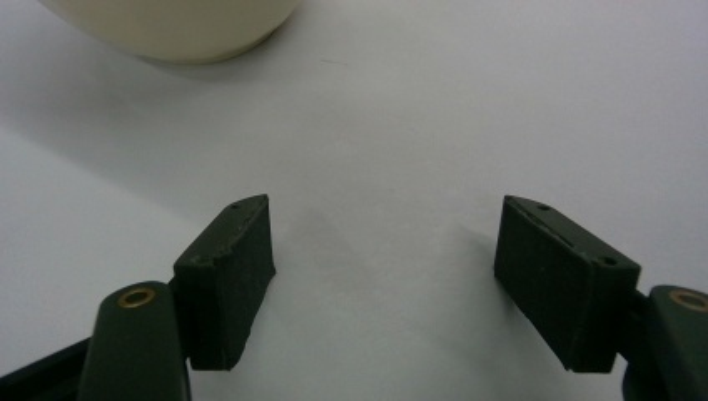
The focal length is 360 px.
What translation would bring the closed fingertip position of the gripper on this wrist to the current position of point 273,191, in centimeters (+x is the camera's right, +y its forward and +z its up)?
(-3.5, 0.7, 0.9)

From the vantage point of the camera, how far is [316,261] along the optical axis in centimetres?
10.9

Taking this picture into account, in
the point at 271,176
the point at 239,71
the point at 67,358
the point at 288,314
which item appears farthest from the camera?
the point at 239,71

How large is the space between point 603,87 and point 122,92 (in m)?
0.191

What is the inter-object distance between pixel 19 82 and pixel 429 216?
167 mm

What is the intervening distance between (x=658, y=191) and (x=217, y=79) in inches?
6.49

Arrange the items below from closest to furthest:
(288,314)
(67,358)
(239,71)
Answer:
1. (67,358)
2. (288,314)
3. (239,71)

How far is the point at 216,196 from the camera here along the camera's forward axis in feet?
0.389

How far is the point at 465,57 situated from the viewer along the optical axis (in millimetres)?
152

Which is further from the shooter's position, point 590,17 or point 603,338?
point 590,17

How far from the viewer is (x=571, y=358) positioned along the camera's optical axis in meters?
0.070

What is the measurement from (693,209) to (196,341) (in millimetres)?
152

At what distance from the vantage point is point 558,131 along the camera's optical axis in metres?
0.133

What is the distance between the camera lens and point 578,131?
0.134 meters

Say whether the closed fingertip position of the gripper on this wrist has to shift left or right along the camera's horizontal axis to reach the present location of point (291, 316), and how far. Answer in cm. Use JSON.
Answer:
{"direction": "left", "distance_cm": 2.6}

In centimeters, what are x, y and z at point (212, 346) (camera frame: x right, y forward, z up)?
(-2.7, 6.9, -2.8)

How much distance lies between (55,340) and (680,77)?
0.237 m

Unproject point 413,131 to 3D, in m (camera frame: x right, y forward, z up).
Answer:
(0.022, 0.133, 0.025)

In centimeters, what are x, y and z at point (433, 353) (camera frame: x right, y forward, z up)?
(2.1, 9.7, -4.1)

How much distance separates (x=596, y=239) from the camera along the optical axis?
0.073m

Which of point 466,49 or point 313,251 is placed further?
point 466,49

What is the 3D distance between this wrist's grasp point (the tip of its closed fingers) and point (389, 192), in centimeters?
1.2

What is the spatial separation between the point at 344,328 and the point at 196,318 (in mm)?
44

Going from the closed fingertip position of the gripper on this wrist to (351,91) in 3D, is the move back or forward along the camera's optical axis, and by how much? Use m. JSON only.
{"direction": "forward", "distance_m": 0.029}

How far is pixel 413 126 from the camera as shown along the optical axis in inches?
5.26

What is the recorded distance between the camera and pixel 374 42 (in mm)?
156

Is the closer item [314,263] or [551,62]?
[314,263]
